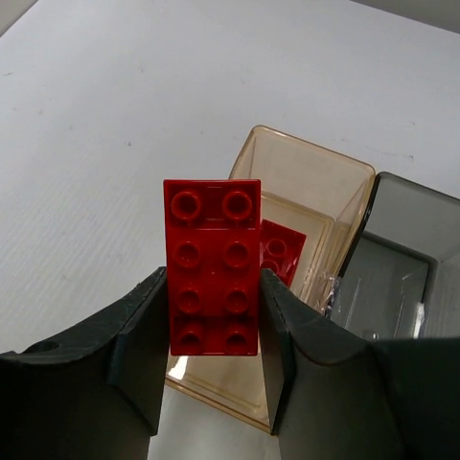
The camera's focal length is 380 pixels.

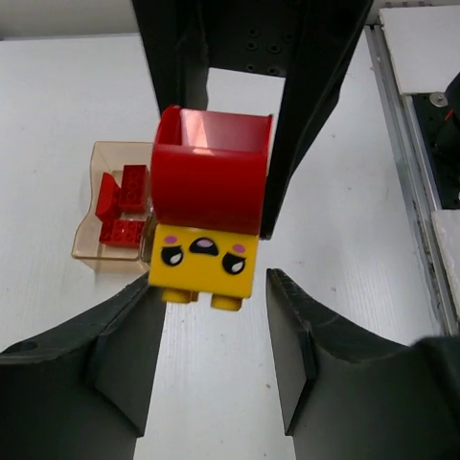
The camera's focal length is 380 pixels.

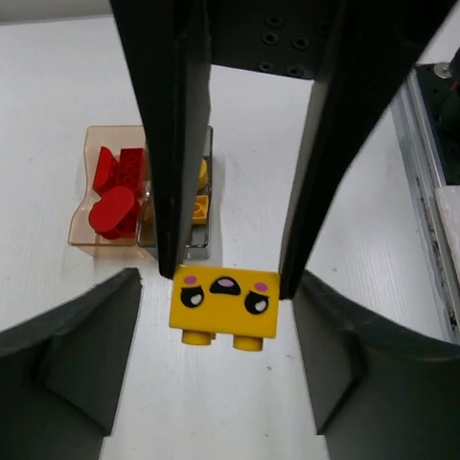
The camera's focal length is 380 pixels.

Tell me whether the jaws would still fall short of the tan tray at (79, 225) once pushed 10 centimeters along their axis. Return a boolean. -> true
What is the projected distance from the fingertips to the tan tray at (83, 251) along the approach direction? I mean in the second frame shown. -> 18.6 centimeters forward.
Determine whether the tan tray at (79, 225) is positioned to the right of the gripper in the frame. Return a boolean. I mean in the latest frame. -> false
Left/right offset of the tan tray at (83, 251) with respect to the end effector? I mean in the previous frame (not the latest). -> Roughly 16.6 centimeters left.
